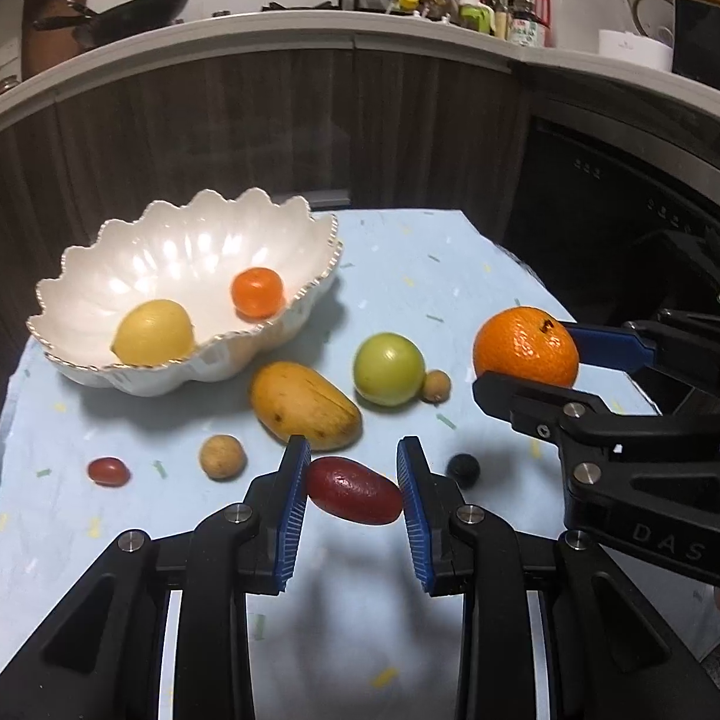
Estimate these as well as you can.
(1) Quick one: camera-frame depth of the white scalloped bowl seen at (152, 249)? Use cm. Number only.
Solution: 35.0
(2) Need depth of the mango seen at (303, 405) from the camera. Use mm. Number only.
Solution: 209
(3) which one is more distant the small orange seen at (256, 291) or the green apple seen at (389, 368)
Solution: small orange
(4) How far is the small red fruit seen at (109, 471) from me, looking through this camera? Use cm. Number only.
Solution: 18.2
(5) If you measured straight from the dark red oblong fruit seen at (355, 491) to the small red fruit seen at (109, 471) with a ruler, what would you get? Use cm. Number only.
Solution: 17.7
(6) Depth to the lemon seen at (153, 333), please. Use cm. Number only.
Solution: 21.5
